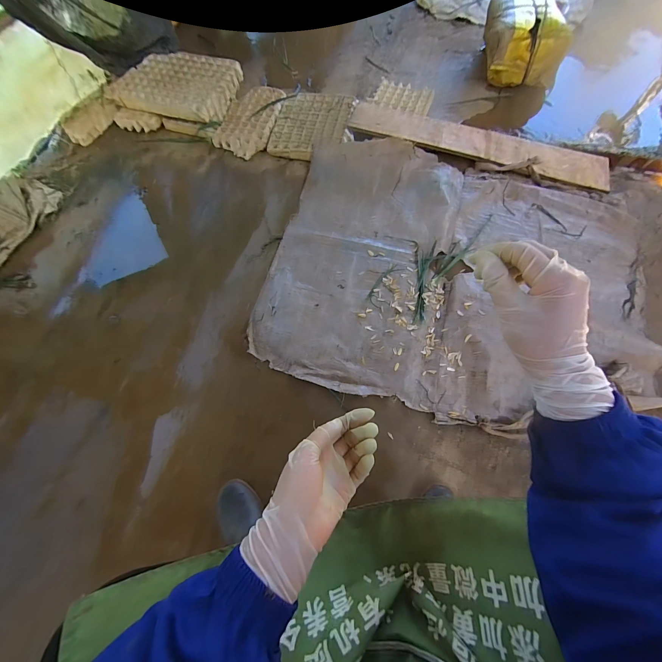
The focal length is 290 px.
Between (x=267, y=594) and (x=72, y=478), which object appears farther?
(x=72, y=478)

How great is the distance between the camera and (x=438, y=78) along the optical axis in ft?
4.127

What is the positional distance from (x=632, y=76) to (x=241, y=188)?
1.596 meters

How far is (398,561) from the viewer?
37.2cm

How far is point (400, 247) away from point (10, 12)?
133.2 cm

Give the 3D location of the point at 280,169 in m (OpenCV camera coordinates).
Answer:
(-0.185, -0.588, 1.066)

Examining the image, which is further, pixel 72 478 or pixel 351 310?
pixel 72 478

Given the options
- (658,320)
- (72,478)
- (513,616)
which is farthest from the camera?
(72,478)

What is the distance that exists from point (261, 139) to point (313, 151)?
0.647ft

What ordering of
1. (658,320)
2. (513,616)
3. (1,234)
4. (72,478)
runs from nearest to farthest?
(513,616) < (658,320) < (1,234) < (72,478)

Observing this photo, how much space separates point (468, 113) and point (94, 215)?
4.783 feet

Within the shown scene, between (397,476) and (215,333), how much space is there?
582 millimetres

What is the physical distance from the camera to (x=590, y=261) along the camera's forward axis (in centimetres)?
88.8

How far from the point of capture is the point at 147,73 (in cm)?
110.5

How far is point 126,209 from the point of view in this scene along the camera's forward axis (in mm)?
1064

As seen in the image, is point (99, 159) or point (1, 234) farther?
point (99, 159)

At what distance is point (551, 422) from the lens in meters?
0.243

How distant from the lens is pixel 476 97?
120.8 centimetres

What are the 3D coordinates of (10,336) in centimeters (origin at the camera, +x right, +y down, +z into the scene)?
(-100.9, 1.6, 92.1)

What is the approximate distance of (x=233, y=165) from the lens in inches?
42.38

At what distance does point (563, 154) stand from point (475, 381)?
0.908 metres

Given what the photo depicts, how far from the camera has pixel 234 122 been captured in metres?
1.072

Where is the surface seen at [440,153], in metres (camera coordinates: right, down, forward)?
(0.388, -0.630, 1.040)
